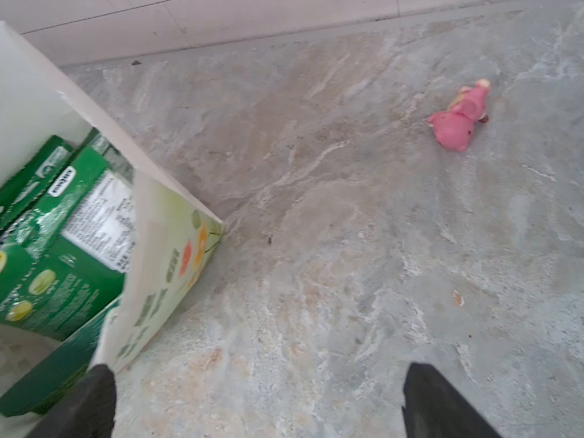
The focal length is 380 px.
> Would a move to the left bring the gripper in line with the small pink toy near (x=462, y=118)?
No.
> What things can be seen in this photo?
A pale bag with green boxes in it, a small pink toy, a grey and brown stone-look surface, a light wall and two dark gripper fingers are in view.
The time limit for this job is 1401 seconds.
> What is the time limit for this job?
1401 seconds
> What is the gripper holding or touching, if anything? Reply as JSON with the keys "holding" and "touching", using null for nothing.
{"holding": null, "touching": null}
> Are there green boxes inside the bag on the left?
Yes, there are green boxes inside the bag.
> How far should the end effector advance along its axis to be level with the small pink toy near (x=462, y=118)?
26.7 centimetres from the fingertips.
